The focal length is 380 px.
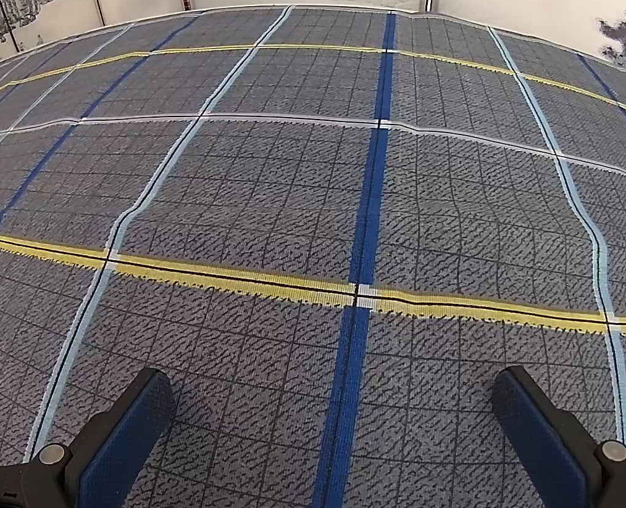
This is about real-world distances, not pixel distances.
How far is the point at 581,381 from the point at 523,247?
61 millimetres

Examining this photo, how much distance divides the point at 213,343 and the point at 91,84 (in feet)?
0.921

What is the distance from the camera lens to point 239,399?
111 mm

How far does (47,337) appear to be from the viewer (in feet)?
0.411

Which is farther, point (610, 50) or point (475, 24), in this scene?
point (610, 50)

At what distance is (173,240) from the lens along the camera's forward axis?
0.152 m

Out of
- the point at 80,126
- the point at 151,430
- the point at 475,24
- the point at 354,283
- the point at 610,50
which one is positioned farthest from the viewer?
the point at 610,50

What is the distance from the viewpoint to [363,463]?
0.097 m

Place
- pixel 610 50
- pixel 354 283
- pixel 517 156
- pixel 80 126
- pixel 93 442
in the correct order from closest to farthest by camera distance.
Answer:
pixel 93 442 < pixel 354 283 < pixel 517 156 < pixel 80 126 < pixel 610 50

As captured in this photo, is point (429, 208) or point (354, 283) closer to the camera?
point (354, 283)

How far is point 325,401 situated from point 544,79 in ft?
0.955

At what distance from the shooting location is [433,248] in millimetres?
143

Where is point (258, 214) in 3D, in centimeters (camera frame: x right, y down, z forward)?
(-2.3, -1.6, 15.8)

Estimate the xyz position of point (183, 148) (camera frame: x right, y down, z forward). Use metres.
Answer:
(-0.070, -0.057, 0.191)

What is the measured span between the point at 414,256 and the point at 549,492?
0.097 metres

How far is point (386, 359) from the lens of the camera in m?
0.117

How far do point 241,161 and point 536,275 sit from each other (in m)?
0.143

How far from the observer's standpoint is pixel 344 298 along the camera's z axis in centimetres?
13.1

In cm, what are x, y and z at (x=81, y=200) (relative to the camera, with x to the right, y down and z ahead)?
(-12.2, -2.9, 17.3)

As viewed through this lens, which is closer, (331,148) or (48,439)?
(48,439)

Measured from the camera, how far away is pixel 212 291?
0.136 meters

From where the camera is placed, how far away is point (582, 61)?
0.916ft

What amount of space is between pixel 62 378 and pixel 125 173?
0.367ft
